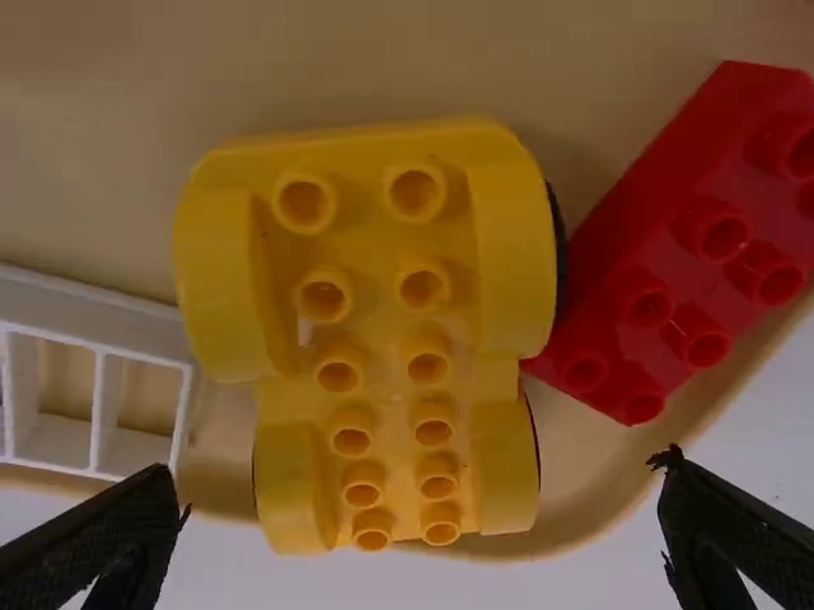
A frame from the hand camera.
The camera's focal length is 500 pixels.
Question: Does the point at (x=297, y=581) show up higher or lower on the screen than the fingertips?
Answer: lower

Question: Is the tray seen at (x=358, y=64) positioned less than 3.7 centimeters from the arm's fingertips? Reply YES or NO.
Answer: NO

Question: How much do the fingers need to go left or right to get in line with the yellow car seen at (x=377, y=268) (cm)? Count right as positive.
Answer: -0.7

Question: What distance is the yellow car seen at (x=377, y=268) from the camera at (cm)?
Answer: 7.8

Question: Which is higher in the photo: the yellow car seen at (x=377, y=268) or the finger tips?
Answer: the yellow car seen at (x=377, y=268)

